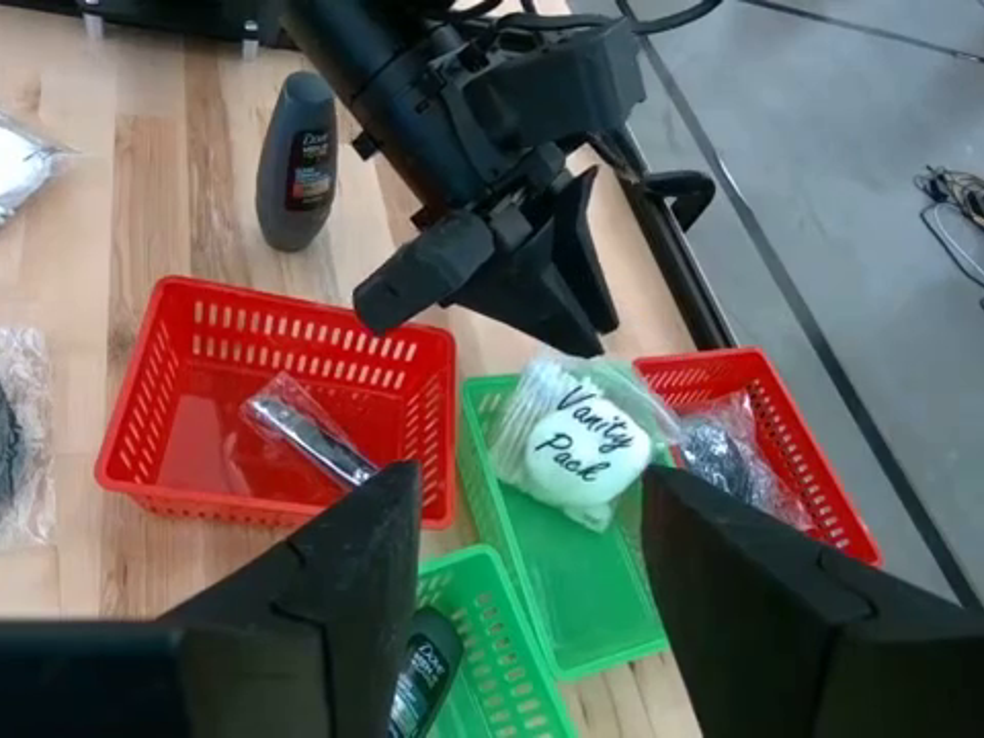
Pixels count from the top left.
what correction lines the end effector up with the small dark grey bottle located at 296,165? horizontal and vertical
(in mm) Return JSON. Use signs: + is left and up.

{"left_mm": 108, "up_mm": 34}

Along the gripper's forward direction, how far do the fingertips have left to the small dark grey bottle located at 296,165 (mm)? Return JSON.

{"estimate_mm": 294}

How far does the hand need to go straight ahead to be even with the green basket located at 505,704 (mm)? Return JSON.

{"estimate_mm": 134}

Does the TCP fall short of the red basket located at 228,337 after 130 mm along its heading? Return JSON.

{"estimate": true}

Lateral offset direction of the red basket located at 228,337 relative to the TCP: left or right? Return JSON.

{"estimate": "left"}

